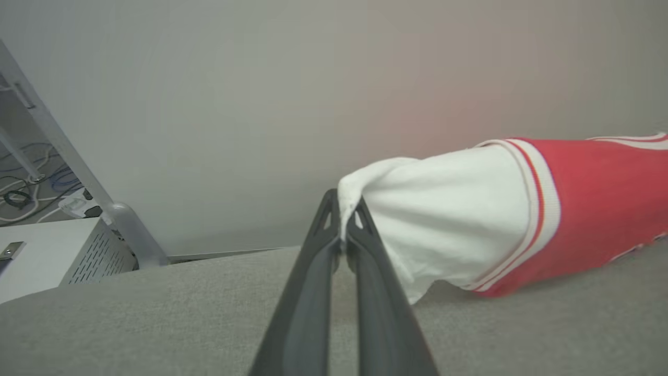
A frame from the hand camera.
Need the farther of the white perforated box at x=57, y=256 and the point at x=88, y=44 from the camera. the white perforated box at x=57, y=256
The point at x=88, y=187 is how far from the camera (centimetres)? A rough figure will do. 39 centimetres
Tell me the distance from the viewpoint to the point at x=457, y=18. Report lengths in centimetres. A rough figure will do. 29 centimetres
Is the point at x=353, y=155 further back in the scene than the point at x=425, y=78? yes
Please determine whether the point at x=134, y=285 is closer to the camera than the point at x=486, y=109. yes
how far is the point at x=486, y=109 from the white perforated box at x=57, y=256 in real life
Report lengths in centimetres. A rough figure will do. 76 centimetres
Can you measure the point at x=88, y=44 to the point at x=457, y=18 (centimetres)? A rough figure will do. 41 centimetres
